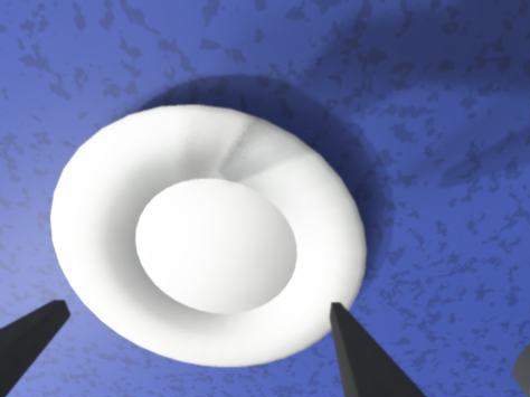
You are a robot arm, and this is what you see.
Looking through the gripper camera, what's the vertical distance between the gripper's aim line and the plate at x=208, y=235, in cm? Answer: up: 0.4 cm
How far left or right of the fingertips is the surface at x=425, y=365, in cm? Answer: right: 14.6 cm
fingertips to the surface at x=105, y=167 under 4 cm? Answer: no
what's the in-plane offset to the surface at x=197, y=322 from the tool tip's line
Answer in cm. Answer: left: 2.4 cm, down: 6.3 cm
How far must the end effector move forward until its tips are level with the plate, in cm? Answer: around 5.4 cm
